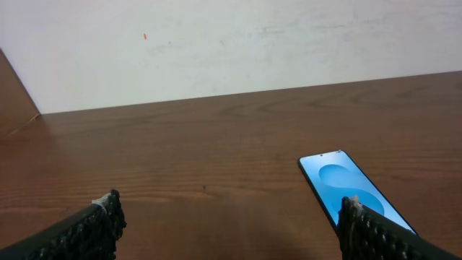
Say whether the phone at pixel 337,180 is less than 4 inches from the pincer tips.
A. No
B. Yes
A
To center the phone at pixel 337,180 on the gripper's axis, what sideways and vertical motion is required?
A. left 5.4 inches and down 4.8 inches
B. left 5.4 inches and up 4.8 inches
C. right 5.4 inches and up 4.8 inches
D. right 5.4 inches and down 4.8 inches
D
